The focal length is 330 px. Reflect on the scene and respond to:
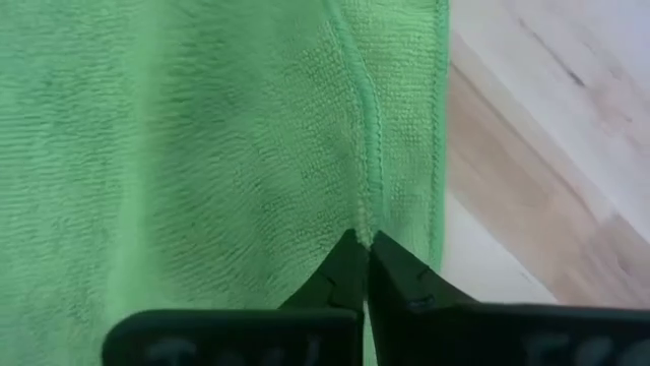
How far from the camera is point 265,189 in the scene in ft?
0.39

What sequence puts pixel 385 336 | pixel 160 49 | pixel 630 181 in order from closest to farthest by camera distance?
pixel 385 336 → pixel 160 49 → pixel 630 181

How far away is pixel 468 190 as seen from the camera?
0.418 feet

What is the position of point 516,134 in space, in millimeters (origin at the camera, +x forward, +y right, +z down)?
(126, 73, -19)

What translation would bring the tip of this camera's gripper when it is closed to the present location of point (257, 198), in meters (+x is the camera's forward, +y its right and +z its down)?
(0.011, -0.036, -0.013)

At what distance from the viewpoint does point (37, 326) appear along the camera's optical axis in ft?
0.38

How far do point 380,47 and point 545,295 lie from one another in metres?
0.12

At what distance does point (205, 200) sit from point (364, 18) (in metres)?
0.09

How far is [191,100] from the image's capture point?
0.375 ft

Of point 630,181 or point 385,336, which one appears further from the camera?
point 630,181

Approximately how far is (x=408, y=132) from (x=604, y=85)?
80 mm

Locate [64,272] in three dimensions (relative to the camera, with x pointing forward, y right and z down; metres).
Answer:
(0.116, -0.093, 0.032)

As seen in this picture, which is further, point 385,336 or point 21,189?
point 21,189

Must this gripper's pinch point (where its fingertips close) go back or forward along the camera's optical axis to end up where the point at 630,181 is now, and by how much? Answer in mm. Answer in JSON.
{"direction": "forward", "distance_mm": 23}

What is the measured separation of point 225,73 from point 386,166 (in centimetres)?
6.5

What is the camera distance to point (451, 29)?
120mm

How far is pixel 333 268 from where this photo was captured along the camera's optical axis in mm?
76

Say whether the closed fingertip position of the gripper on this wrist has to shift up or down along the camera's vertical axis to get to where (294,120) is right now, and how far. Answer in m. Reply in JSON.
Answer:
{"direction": "up", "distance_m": 0.041}

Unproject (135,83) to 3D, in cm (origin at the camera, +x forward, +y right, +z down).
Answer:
(11.2, -6.6, -3.4)

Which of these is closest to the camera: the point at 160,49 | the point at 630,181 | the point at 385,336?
the point at 385,336

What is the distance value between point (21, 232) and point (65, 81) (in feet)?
0.18

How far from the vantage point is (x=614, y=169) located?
131 millimetres

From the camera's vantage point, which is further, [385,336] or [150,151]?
[150,151]

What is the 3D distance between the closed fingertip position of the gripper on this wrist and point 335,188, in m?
0.02

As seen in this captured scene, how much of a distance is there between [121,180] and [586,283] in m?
0.19

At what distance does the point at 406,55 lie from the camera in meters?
0.12

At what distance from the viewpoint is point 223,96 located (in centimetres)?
11.5
